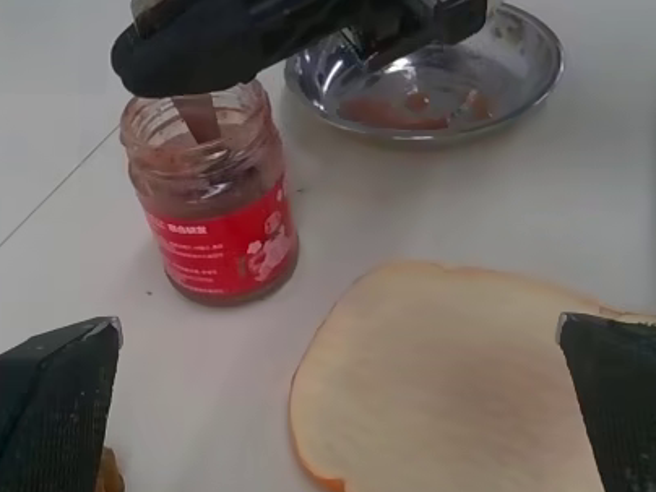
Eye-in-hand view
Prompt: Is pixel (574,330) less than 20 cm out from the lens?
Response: yes

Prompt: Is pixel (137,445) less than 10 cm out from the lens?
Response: no

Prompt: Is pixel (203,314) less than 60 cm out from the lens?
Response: yes

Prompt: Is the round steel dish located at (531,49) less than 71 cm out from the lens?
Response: yes

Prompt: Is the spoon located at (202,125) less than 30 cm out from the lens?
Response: yes

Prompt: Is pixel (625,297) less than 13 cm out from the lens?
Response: no

